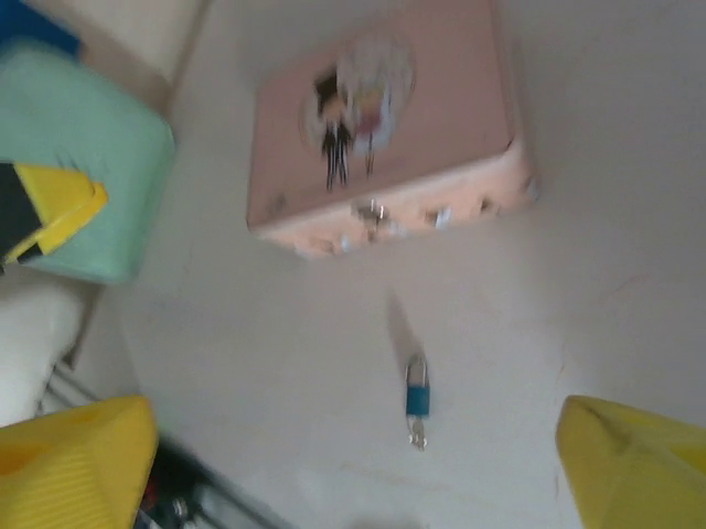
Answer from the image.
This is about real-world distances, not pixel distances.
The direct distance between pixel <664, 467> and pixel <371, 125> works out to 32 cm.
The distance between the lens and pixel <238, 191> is 57 cm.
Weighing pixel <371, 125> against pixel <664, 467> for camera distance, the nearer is pixel <664, 467>.
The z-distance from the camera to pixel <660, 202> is 30 cm.
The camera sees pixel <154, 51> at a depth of 76 cm.
